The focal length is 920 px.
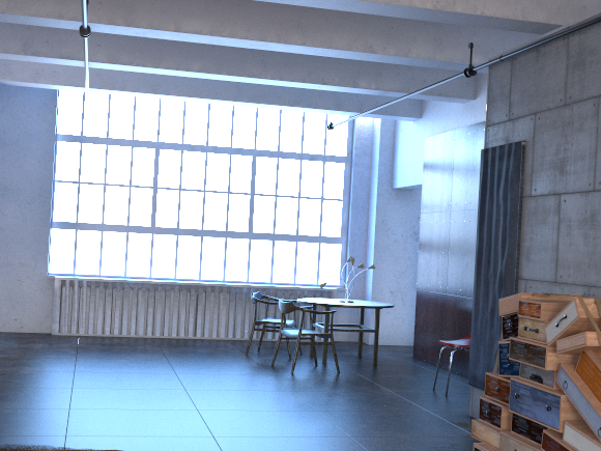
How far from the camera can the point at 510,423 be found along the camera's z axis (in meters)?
6.40

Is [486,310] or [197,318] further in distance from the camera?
[197,318]

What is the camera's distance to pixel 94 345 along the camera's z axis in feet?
41.2

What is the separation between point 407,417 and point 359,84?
451cm

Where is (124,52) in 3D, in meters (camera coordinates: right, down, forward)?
(-2.01, -1.98, 10.59)

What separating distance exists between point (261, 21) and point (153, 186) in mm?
5847

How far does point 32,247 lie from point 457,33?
24.5 ft

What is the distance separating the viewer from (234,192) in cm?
1456

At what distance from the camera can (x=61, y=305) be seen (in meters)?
13.7

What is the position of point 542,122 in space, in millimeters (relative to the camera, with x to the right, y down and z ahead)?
(1990, -843, 7515)

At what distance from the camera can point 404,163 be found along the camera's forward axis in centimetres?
1407

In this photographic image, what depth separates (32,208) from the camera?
45.2 feet

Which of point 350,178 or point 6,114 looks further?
point 350,178

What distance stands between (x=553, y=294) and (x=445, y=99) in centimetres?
580

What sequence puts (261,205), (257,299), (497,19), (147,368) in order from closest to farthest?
1. (497,19)
2. (147,368)
3. (257,299)
4. (261,205)

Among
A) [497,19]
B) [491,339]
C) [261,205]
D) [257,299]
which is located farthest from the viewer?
[261,205]

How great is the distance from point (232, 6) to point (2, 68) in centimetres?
465

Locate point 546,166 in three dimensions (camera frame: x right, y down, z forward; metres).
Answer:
(2.00, -0.48, 7.40)

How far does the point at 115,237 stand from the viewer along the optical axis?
14162mm

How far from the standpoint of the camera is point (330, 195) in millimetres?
14914

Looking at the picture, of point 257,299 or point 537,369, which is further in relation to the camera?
point 257,299

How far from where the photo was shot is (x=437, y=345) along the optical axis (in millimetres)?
12203

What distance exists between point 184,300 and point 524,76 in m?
7.57
